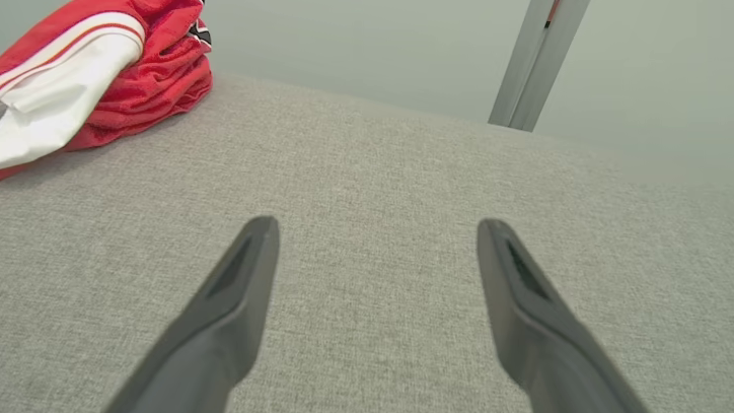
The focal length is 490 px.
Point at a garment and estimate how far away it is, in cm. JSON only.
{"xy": [103, 72], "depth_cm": 28.7}
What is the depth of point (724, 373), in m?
0.241
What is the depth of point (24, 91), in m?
0.287
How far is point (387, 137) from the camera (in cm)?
38.5
